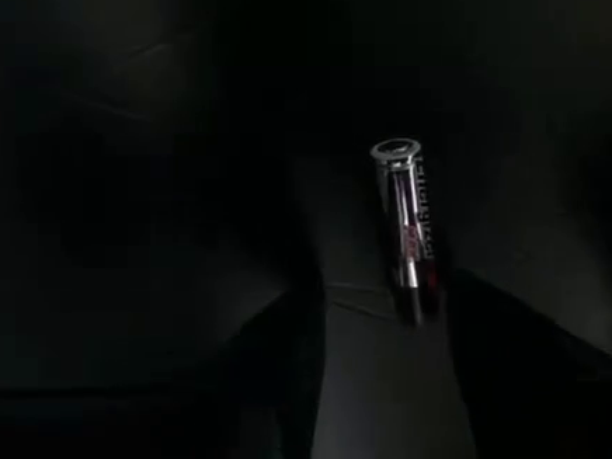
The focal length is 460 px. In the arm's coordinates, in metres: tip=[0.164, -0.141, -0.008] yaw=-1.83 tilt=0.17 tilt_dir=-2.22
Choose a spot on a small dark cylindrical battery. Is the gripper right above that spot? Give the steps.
Small dark cylindrical battery: at (409, 230)
Going straight down, the gripper lands at: (377, 285)
Gap right in the picture: about 0.005 m
Gap up in the picture: about 0.018 m
Picture right, in the arm's axes = (cos(yaw), sin(yaw)) = (cos(-1.83), sin(-1.83)) = (-0.256, -0.967)
Picture up, in the arm's axes = (-sin(yaw), cos(yaw)) = (0.967, -0.256)
Move = gap right * picture right + gap up * picture up = 0.005 * (-0.256, -0.967) + 0.018 * (0.967, -0.256) = (0.016, -0.009) m
Target = tip + move = (0.164, -0.141) + (0.016, -0.009) = (0.180, -0.150) m
Length of the move = sqrt(0.016^2 + (-0.009)^2) = 0.018 m
Lined up (within 0.02 m)? 0.018 < 0.02, so yes
